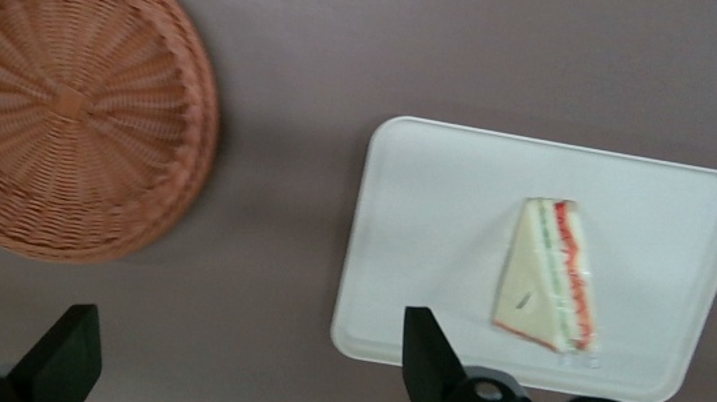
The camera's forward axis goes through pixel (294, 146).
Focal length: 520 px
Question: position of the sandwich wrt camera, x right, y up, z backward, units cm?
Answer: (23.6, -12.1, -47.6)

